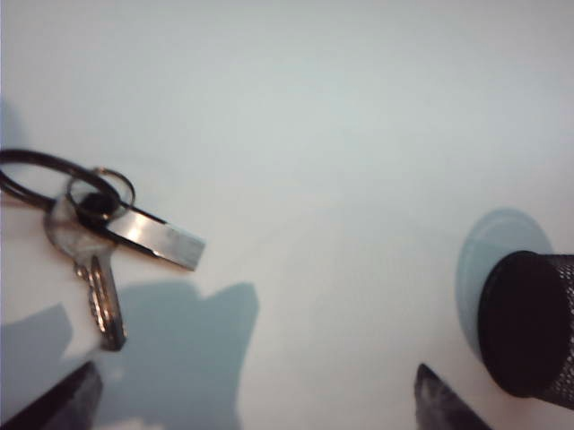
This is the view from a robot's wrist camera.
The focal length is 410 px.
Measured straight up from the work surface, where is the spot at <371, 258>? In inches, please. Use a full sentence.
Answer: Relative to the work surface, the height of the spot at <371, 258> is 0.0 inches.
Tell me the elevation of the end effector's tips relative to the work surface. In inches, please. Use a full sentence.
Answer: The tool tip's height over the work surface is 2.5 inches.
